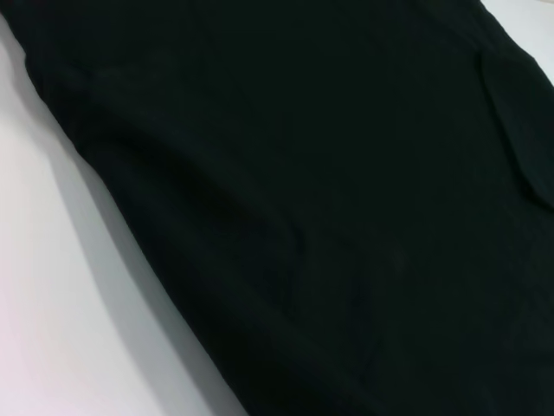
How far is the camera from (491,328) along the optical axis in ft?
0.986

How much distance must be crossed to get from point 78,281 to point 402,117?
0.255 meters

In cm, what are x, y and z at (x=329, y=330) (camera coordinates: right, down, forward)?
(2.7, 5.6, 24.4)

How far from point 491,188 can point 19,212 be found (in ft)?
1.016

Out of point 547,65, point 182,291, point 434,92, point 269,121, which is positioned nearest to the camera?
point 182,291

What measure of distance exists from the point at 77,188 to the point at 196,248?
0.055 metres

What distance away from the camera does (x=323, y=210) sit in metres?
0.283

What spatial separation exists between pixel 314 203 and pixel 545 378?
0.543 feet

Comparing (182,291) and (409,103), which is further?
(409,103)

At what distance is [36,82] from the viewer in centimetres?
23.7

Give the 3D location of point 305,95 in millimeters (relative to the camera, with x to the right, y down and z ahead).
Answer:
(22, -72, 330)

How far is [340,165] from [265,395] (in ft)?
0.491

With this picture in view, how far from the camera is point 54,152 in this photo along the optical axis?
8.89 inches

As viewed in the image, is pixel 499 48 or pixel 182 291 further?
pixel 499 48

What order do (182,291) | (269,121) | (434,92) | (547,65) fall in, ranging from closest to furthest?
(182,291), (269,121), (434,92), (547,65)

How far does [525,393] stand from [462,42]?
322 mm

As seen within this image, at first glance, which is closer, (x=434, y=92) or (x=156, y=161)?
(x=156, y=161)

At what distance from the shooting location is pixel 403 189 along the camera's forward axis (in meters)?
0.329

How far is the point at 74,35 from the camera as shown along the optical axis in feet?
0.851

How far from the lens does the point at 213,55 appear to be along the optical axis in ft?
1.007

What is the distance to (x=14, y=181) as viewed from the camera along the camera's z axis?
209mm

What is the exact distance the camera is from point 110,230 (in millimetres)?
219

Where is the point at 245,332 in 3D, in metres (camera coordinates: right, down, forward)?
(-0.010, 0.049, 0.213)
